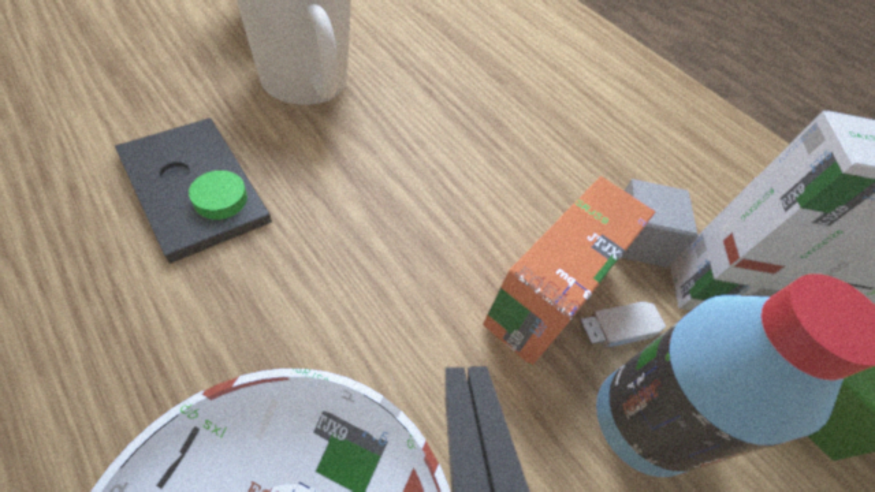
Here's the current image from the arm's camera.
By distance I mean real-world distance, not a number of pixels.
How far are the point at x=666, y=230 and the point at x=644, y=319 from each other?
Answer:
Approximately 0.05m.
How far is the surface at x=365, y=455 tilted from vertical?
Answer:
Approximately 54°.
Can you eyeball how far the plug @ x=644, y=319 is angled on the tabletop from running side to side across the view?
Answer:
Approximately 15°.
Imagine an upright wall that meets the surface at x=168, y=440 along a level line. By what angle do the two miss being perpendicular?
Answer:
Approximately 55°.
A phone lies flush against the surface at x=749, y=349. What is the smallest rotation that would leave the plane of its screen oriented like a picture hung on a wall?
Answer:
Approximately 30°.
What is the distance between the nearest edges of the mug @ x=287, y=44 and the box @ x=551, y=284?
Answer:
Approximately 0.16m.
